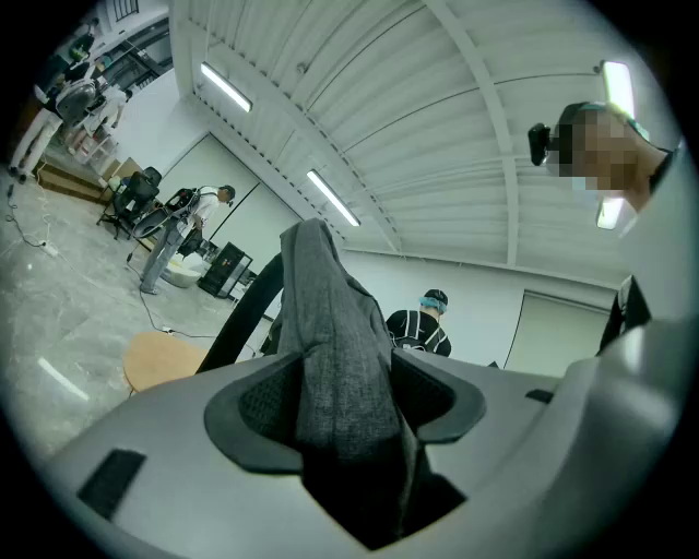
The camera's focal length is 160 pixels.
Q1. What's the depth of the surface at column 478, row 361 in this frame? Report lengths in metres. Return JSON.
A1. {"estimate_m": 1.482}

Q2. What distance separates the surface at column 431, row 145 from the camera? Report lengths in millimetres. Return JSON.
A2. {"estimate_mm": 1153}

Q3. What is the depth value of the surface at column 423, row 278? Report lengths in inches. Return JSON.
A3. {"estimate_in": 95.4}

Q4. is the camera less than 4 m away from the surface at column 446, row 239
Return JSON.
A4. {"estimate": true}

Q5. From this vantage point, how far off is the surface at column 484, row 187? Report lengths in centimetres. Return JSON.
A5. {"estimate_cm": 117.1}

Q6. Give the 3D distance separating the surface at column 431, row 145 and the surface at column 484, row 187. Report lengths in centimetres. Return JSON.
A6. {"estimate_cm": 62.5}

